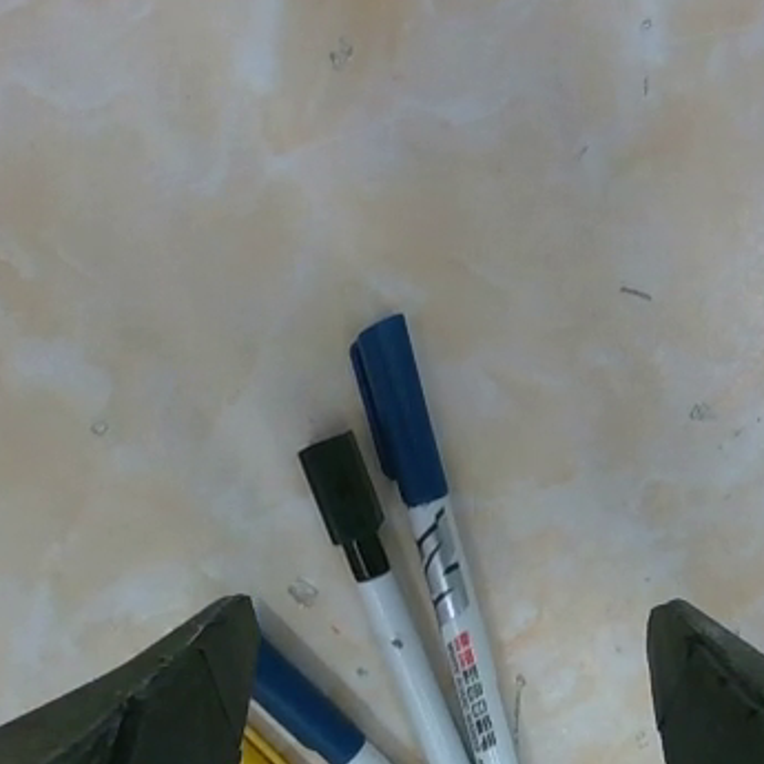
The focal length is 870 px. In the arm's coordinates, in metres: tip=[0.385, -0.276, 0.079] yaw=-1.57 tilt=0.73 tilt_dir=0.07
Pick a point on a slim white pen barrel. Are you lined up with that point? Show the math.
Slim white pen barrel: at (397, 638)
Spot straight below the gripper: (472, 561)
Offset right in the image ≈ -0.017 m
Offset up in the image ≈ -0.018 m
Image right, in the arm's axes = (cos(yaw), sin(yaw)) = (cos(-1.57), sin(-1.57)) = (0.001, -1.000)
Image up, in the arm's axes = (-sin(yaw), cos(yaw)) = (1.000, 0.001)
Move = offset right × image right + offset up × image up = -0.017 × (0.001, -1.000) + (-0.018) × (1.000, 0.001) = (-0.018, 0.017) m
New position = tip + move = (0.385, -0.276) + (-0.018, 0.017) = (0.367, -0.259) m
Distance to move = √((-0.018)² + 0.017²) = 0.025 m
Lined up (within 0.02 m)? 0.025 ≥ 0.02, so no
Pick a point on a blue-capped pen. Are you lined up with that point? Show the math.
Blue-capped pen: at (382, 355)
Spot straight below the gripper: (472, 561)
Offset right in the image ≈ -0.019 m
Offset up in the image ≈ 0.047 m
Image right, in the arm's axes = (cos(yaw), sin(yaw)) = (cos(-1.57), sin(-1.57)) = (0.001, -1.000)
Image up, in the arm's axes = (-sin(yaw), cos(yaw)) = (1.000, 0.001)
Move = offset right × image right + offset up × image up = -0.019 × (0.001, -1.000) + 0.047 × (1.000, 0.001) = (0.047, 0.019) m
New position = tip + move = (0.385, -0.276) + (0.047, 0.019) = (0.432, -0.257) m
Distance to move = √(0.047² + 0.019²) = 0.051 m
Lined up (within 0.02 m)? 0.051 ≥ 0.02, so no
